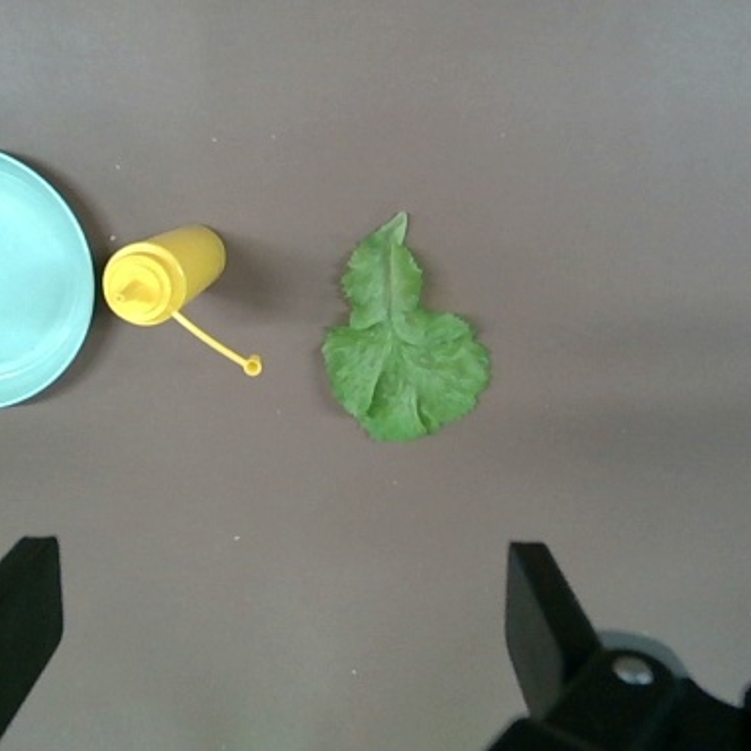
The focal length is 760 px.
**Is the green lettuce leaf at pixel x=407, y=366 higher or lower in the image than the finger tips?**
higher

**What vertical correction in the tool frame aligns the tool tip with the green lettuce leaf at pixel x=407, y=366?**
4.9 cm down

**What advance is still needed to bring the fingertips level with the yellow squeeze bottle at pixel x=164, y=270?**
26.4 cm

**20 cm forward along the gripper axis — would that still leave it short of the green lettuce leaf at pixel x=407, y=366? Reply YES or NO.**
YES

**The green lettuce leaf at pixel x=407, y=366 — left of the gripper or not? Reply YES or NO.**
NO

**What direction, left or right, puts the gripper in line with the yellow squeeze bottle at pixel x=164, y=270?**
left

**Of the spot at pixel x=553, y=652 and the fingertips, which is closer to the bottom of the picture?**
the spot at pixel x=553, y=652

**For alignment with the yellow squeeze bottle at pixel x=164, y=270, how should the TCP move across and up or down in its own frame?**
8.5 cm to the left / 3.6 cm up

